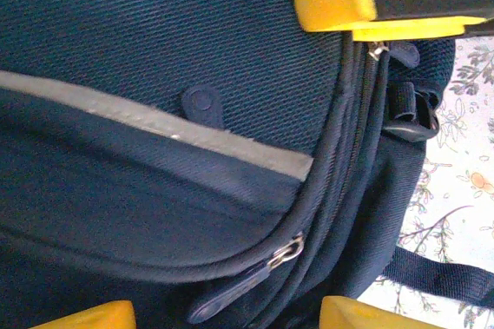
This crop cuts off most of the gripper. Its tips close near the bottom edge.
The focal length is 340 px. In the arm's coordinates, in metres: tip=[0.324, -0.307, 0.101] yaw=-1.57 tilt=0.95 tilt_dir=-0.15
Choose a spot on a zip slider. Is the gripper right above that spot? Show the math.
Zip slider: pixel (256, 273)
Where the gripper would land: (216, 324)
Error right in the picture ≈ 0.010 m
Error up in the picture ≈ 0.014 m
Picture right, in the arm's axes = (cos(yaw), sin(yaw)) = (cos(-1.57), sin(-1.57)) = (0.001, -1.000)
Picture up, in the arm's axes = (-sin(yaw), cos(yaw)) = (1.000, 0.001)
Move = error right × picture right + error up × picture up = 0.010 × (0.001, -1.000) + 0.014 × (1.000, 0.001) = (0.014, -0.010) m
New position = tip + move = (0.324, -0.307) + (0.014, -0.010) = (0.338, -0.317) m
Distance to move = √(0.014² + (-0.010)²) = 0.017 m
Lined up (within 0.02 m)? 0.017 < 0.02, so yes
